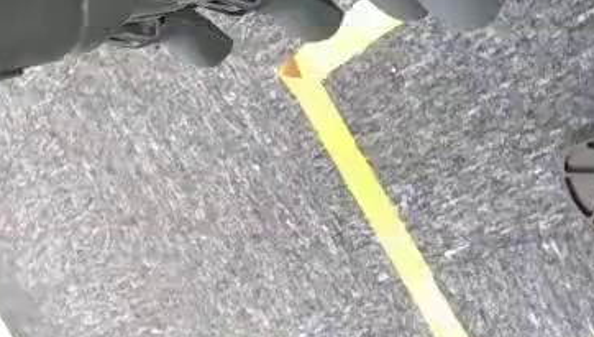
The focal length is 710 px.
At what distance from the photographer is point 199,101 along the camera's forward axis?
2.935 ft

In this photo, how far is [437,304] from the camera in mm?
803

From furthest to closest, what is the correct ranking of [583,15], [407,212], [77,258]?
[77,258], [407,212], [583,15]

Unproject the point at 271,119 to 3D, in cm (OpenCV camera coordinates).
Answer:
(-3.0, -5.8, 84.1)

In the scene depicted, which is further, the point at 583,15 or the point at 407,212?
the point at 407,212

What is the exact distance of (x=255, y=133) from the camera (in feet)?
2.83

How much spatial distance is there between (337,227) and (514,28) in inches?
12.78

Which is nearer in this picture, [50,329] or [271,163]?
[271,163]

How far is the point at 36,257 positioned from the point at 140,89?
1.616 ft

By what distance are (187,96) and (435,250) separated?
36.7cm

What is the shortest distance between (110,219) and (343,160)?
46.1 centimetres

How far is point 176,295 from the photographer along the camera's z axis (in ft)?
3.56

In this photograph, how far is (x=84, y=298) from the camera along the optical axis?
1.24 metres

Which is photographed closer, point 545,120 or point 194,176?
point 545,120

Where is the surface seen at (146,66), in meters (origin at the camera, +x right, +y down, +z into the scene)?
(-0.197, -0.133, 0.927)

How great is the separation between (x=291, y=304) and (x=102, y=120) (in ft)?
1.24

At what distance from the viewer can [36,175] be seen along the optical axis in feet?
3.82

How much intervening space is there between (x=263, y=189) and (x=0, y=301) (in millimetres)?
810

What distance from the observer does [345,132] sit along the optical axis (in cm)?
78.7

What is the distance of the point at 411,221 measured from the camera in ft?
2.56

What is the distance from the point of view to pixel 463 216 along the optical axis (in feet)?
2.42

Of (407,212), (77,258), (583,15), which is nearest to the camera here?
(583,15)

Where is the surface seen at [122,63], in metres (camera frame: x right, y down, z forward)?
(-0.234, -0.140, 0.946)
